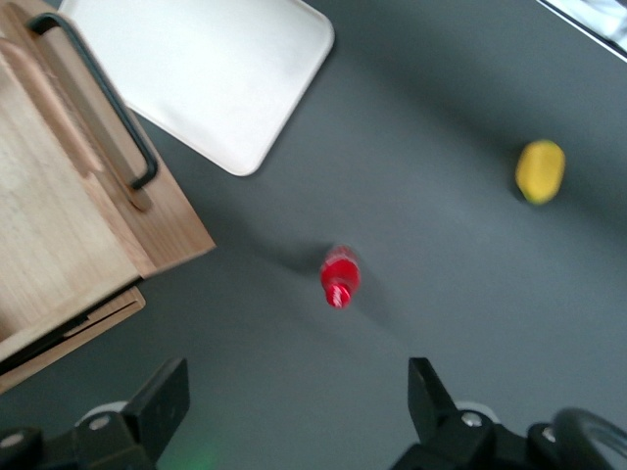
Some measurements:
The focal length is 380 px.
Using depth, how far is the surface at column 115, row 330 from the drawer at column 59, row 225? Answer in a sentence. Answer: It comes to 0.325 m.
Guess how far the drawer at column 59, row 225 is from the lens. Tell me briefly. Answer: Depth: 0.401 m.
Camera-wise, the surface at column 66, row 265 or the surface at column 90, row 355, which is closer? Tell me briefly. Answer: the surface at column 66, row 265
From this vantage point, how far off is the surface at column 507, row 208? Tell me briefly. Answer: Close to 0.576 m.
